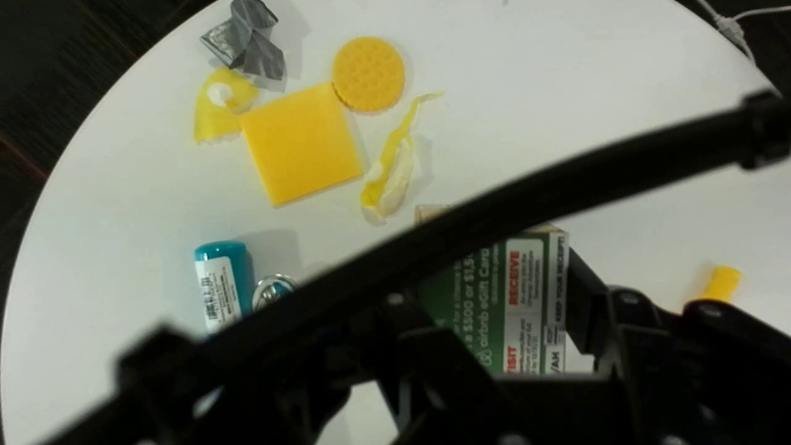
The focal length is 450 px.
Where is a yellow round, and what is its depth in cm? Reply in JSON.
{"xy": [369, 74], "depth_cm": 29.6}
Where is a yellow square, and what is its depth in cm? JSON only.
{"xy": [303, 145], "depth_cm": 29.6}
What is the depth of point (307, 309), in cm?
9.3
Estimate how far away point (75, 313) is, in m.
0.302
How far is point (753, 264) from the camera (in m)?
0.321
